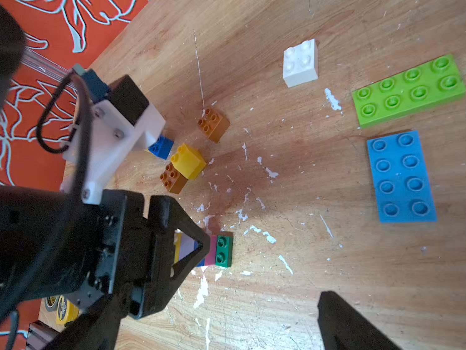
| distance between the white brick at [300, 63] and the light blue plate at [401, 177] | 13.7 centimeters. |
| distant one of the white brick at [300, 63], the lime plate at [408, 90] | The white brick. |
| the light blue plate at [401, 177] camera depth | 16.0 centimeters. |
| gripper opening for the lime plate at [408, 90] | 3.3 centimeters. |
